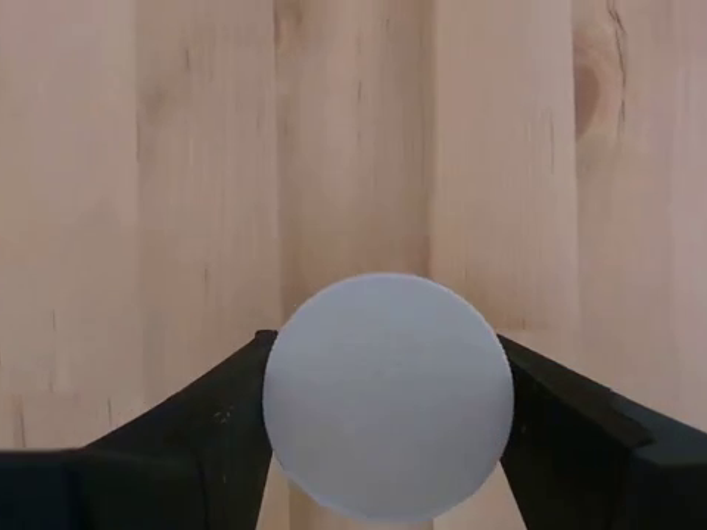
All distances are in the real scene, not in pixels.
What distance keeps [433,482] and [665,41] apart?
0.148m

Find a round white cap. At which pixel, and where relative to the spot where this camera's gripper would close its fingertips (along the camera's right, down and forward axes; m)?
(386, 396), offset (-0.002, 0.004, -0.026)

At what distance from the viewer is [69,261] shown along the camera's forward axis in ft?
0.508

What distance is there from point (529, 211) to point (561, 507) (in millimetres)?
96

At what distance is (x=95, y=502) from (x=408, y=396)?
5.6 cm

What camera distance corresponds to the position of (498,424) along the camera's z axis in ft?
0.274

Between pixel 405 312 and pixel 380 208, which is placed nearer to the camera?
pixel 405 312

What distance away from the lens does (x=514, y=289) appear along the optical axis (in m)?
0.150

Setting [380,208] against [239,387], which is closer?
[239,387]

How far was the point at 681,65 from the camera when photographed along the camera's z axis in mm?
147

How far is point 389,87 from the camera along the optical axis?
0.494ft

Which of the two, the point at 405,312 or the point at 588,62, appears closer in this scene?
the point at 405,312

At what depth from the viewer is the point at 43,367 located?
0.156 meters

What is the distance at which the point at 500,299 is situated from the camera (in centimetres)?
15.1

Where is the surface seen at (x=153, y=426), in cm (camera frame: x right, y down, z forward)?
(-2.7, 2.1, 6.2)

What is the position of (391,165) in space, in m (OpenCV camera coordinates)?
(0.012, -0.031, 0.151)

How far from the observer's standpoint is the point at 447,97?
0.150 metres

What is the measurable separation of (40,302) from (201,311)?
55mm
